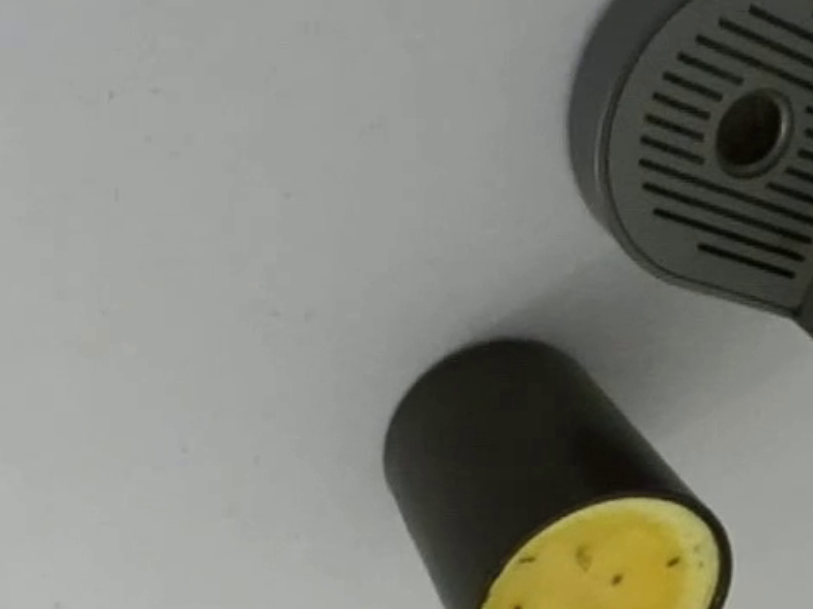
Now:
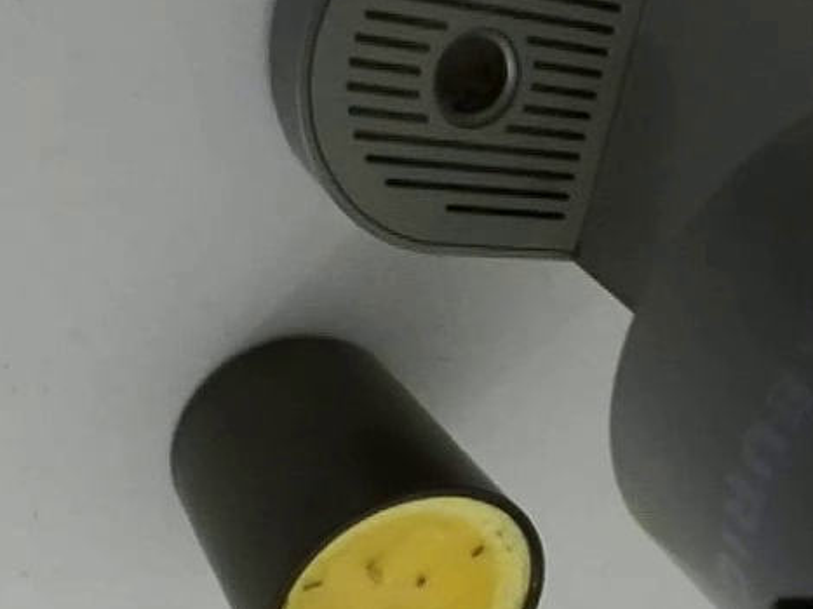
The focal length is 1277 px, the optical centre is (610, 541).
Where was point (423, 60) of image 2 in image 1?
[714, 107]
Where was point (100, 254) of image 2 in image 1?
[383, 228]
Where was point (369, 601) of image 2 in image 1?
[569, 587]
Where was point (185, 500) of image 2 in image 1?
[393, 476]
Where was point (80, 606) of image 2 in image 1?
[269, 554]
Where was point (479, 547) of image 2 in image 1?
[675, 558]
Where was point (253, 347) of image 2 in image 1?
[484, 343]
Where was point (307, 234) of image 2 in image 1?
[558, 250]
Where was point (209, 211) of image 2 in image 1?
[485, 209]
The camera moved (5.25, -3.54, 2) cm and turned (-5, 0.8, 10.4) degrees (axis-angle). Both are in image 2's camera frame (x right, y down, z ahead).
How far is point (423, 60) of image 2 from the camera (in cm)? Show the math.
In image 1: (714, 107)
Lens distortion: small
With the camera's turn undone = (714, 107) rotated by (5, -0.8, -10.4) degrees = (606, -31)
Disparity in x = 606 − 423 = 183 px
Pixels from centre = 606 − 610 = -4 px
Depth = (focal length × move right − pixels from centre × move ahead) ÷ disparity = (1277 × 5.25 − (-4) × 2) ÷ 183 = (6704.25 − (-8)) ÷ 183 = 6712.25 ÷ 183 = 36.7 cm
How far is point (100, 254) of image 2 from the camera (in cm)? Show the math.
In image 1: (383, 228)
Lens distortion: small
With the camera's turn undone = (383, 228) rotated by (5, -0.8, -10.4) degrees = (294, 156)
Disparity in x = 294 − 100 = 194 px
Pixels from centre = 294 − 610 = -316 px
Depth = (focal length × move right − pixels from centre × move ahead) ÷ disparity = (1277 × 5.25 − (-316) × 2) ÷ 194 = (6704.25 − (-632)) ÷ 194 = 7336.25 ÷ 194 = 37.8 cm
